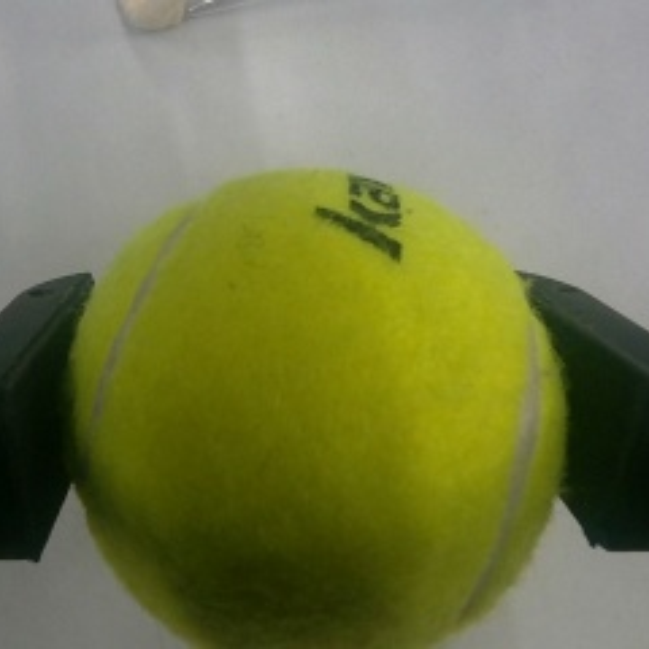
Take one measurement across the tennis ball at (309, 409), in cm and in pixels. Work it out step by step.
Physical size ≈ 6.2 cm
Endpoints: (77, 409), (563, 409)
Apparent size = 563 − 77 = 486 px
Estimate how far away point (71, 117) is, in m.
0.117
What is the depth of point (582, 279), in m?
0.121
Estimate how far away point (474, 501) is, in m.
0.063
